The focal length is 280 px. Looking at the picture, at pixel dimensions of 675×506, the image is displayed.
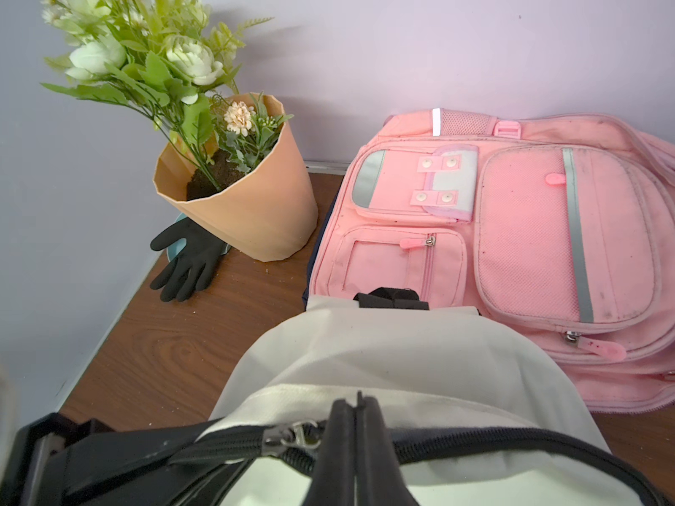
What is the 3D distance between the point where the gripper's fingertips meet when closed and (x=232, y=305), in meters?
0.436

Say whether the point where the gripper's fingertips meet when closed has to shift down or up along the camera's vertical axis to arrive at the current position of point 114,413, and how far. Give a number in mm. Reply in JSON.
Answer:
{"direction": "down", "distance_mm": 182}

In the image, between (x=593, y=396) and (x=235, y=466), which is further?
(x=593, y=396)

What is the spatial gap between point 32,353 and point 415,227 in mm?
654

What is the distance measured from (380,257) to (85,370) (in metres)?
0.587

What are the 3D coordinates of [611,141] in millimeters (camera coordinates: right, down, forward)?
(316, -120, 326)

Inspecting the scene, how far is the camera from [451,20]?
338 mm

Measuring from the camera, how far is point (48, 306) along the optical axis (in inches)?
19.17

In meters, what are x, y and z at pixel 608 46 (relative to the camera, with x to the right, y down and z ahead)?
(0.287, -0.204, 0.299)

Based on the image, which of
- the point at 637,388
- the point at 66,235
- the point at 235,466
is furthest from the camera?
the point at 66,235

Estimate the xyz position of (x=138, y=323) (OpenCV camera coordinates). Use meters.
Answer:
(-0.367, 0.121, 0.522)

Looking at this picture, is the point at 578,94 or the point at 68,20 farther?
the point at 578,94

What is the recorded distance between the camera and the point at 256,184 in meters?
0.363

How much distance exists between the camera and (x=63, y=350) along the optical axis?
1.664 ft

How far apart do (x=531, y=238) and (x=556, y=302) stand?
70 mm

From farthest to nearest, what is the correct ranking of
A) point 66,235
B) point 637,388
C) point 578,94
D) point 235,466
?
point 66,235 → point 578,94 → point 637,388 → point 235,466

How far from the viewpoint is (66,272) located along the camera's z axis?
0.501 m

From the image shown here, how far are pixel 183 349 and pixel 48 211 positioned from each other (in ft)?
1.003

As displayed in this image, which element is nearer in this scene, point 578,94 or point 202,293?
point 578,94

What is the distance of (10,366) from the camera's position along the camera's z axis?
459 millimetres

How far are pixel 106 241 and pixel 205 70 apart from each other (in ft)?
1.365

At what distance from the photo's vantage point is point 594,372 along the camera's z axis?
26.1cm

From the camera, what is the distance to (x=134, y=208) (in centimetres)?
57.3

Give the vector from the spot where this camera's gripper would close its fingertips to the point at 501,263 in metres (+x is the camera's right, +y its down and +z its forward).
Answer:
(0.179, -0.040, 0.216)

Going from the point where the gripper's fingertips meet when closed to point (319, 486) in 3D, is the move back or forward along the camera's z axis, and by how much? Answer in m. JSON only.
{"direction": "back", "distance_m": 0.035}

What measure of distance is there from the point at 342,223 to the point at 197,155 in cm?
20.6

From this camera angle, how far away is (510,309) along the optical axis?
287 millimetres
